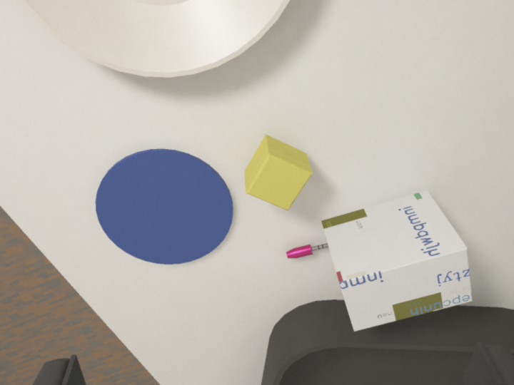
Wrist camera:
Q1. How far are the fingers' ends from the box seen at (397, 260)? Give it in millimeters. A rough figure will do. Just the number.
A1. 211

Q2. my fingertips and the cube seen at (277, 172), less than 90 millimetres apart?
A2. no

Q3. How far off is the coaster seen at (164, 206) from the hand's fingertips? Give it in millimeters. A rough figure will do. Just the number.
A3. 249

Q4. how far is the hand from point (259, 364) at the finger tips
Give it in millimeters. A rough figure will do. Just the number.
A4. 363

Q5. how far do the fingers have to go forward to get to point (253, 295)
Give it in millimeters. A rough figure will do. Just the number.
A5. 215

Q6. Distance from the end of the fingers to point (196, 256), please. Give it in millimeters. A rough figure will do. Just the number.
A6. 267

